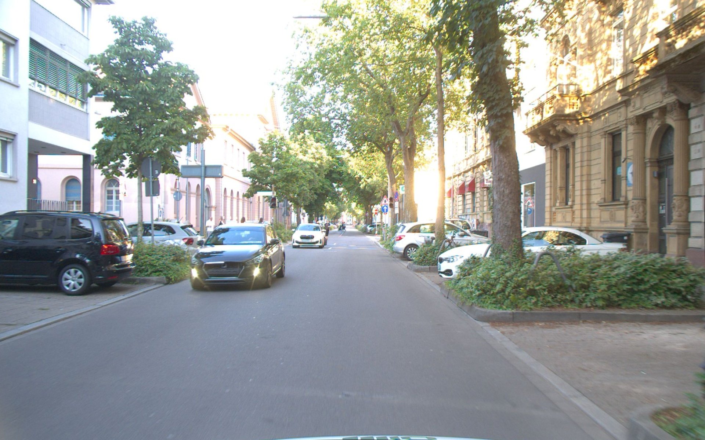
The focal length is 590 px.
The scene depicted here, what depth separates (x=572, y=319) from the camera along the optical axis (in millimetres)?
8845

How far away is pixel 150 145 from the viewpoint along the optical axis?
15562 mm

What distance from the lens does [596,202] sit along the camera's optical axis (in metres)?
20.9

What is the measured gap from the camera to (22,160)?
20270 mm

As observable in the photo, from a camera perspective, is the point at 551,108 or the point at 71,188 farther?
the point at 71,188

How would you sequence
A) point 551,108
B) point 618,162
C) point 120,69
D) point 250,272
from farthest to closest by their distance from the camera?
point 551,108 > point 618,162 > point 120,69 > point 250,272

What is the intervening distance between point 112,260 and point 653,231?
47.2 ft

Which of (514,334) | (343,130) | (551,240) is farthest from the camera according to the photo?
(343,130)

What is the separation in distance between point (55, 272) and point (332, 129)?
2707cm

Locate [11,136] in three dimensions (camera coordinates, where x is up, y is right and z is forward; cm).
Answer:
(253, -1155, 1975)

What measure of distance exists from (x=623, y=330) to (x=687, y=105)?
364 inches

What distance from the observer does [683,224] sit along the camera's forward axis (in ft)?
48.7

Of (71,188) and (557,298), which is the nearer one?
(557,298)

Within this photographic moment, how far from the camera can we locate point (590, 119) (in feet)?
69.9

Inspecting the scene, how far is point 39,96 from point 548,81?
66.5 feet

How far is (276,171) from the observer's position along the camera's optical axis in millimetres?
54635

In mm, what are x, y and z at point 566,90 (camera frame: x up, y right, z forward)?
(4921, 8515, 24272)

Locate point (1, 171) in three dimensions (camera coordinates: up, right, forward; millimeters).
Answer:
(1423, -11730, 19485)

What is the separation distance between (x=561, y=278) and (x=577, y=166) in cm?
1366

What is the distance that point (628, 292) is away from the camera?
31.7 ft

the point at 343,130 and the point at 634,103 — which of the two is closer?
the point at 634,103

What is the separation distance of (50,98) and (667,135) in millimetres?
21317

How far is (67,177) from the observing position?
121ft
